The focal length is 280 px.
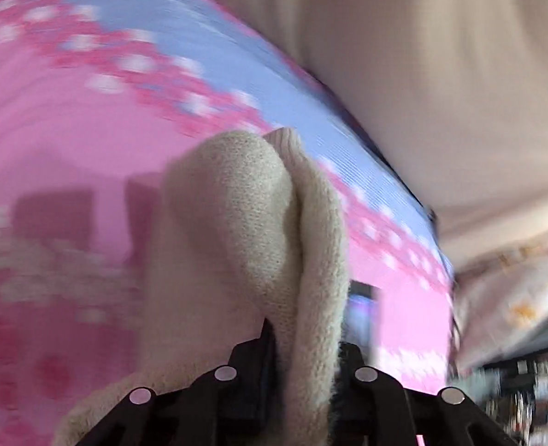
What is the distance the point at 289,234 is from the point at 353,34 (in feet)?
1.49

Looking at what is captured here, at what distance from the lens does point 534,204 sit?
0.49 meters

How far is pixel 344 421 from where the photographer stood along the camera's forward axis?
59 mm

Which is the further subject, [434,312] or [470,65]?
[434,312]

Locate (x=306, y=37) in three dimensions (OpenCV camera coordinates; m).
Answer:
(0.055, -0.365, 0.464)

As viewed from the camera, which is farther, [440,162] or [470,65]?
[440,162]

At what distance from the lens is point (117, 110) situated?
241 millimetres

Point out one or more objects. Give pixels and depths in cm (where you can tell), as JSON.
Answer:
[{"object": "sheet", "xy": [44, 154]}, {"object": "sweater", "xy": [251, 246], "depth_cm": 10.0}, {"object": "patterned cloth", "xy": [528, 306], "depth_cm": 53.7}]

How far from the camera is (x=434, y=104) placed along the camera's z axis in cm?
41.6

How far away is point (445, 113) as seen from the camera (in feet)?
1.39

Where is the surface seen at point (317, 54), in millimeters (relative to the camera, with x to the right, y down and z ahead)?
(79, -337, 487)

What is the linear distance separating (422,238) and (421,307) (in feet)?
0.59

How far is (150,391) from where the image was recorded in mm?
66

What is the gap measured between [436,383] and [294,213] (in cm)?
71.3

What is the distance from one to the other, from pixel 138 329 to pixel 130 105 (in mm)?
220

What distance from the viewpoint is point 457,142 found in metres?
0.47

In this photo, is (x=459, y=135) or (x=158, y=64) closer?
(x=158, y=64)

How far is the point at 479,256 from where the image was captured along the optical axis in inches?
27.41
